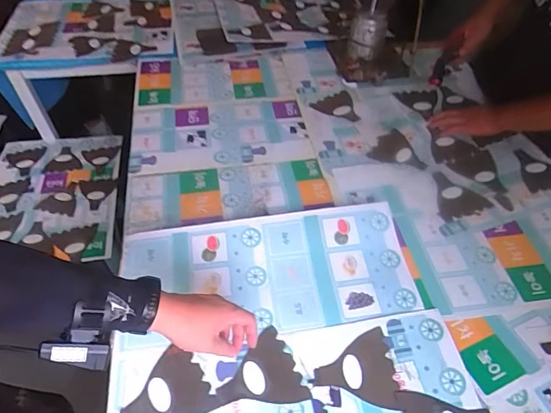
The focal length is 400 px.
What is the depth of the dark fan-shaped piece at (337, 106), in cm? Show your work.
Opposite edges: (309, 106), (353, 106)
Real size ≈ 11.6 cm
Apparent size = 353 − 309 = 44 px
Depth = focal length × real size ÷ apparent size = 400 × 11.6 ÷ 44 = 105.5 cm
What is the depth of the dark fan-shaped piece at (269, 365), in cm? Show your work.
Opposite edges: (217, 391), (309, 391)
Real size ≈ 14.0 cm
Apparent size = 309 − 217 = 92 px
Depth = focal length × real size ÷ apparent size = 400 × 14.0 ÷ 92 = 60.9 cm
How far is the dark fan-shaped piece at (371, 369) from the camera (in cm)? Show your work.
Opposite edges: (313, 383), (398, 383)
Real size ≈ 13.1 cm
Apparent size = 398 − 313 = 85 px
Depth = focal length × real size ÷ apparent size = 400 × 13.1 ÷ 85 = 61.6 cm
